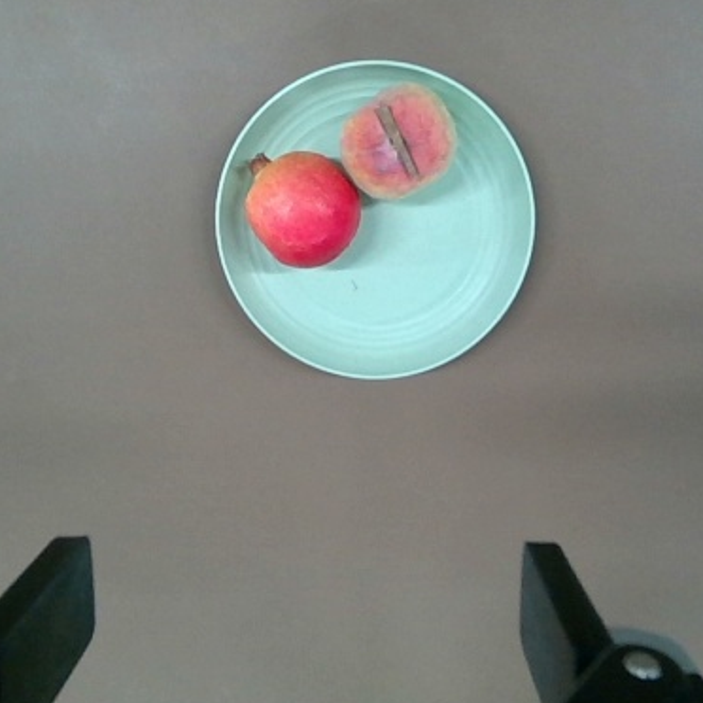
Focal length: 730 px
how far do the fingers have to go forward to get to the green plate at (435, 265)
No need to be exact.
0.38 metres
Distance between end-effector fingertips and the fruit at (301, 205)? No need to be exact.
0.33 metres
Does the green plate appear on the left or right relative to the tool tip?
right
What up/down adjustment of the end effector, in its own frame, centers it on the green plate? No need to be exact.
up by 0.04 metres
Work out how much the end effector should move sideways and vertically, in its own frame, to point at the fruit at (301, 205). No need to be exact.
left by 0.02 metres, then up by 0.08 metres
